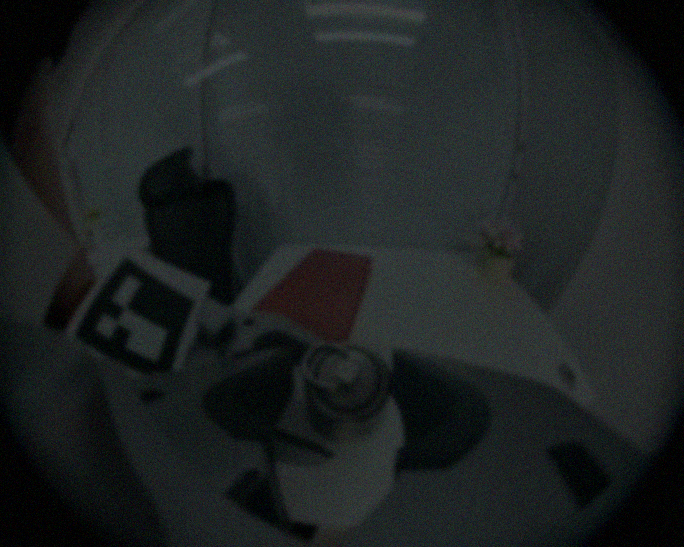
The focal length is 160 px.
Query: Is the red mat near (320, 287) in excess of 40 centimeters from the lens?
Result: No.
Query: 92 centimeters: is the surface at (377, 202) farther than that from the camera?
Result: No.
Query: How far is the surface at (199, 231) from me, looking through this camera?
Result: 38.0 centimeters.
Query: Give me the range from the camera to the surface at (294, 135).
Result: 38.2 centimeters.
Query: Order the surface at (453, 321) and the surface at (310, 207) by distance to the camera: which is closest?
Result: The surface at (453, 321).
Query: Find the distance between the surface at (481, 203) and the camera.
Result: 44.7 centimeters.
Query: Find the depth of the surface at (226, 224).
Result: 41.0 centimeters.
